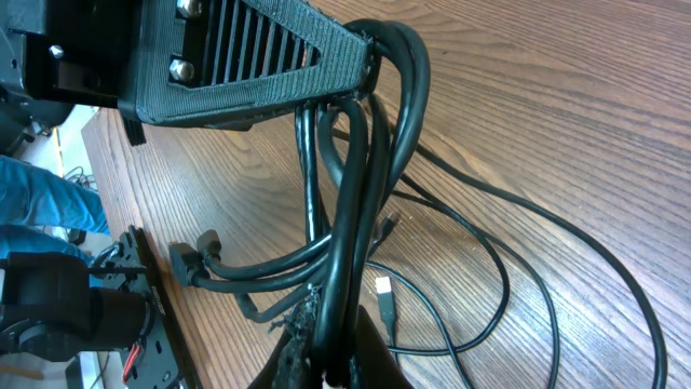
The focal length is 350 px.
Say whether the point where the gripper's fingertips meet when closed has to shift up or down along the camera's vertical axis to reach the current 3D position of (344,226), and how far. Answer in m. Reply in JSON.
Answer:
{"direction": "up", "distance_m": 0.027}

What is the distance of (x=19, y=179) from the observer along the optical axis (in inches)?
40.00

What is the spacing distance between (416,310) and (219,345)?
0.730ft

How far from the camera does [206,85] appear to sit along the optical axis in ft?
0.409

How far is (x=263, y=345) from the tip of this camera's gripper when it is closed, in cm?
29.9

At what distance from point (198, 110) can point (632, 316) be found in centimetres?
29.9

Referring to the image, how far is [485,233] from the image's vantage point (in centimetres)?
30.2

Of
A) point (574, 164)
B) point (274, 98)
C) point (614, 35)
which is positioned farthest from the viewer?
point (614, 35)

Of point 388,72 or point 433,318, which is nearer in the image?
point 433,318

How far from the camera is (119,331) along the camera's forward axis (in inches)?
14.61

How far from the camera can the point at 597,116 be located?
298 mm

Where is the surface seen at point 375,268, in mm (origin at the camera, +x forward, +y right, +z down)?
(334, 31, 72)

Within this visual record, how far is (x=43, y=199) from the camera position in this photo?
1.067 m

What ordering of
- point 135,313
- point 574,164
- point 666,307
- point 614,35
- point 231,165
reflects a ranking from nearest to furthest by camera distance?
point 666,307 → point 574,164 → point 614,35 → point 135,313 → point 231,165

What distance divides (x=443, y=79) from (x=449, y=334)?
0.853ft

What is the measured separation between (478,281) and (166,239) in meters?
0.410

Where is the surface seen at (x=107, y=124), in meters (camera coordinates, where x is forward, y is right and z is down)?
(0.709, -0.479, -0.138)

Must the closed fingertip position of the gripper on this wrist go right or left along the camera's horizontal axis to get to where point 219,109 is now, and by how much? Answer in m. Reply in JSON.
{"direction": "left", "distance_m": 0.042}

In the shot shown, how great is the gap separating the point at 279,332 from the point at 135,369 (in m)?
0.178

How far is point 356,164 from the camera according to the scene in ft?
0.304

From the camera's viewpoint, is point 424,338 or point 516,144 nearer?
point 424,338

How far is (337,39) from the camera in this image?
11.1 cm

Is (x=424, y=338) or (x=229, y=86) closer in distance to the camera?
(x=229, y=86)

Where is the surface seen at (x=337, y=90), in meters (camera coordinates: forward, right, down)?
(0.113, -0.002, -0.033)

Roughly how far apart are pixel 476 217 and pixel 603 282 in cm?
10.1

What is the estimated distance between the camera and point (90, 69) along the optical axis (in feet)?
0.385

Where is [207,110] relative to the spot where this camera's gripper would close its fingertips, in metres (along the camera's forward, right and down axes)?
(0.025, -0.046, -0.063)
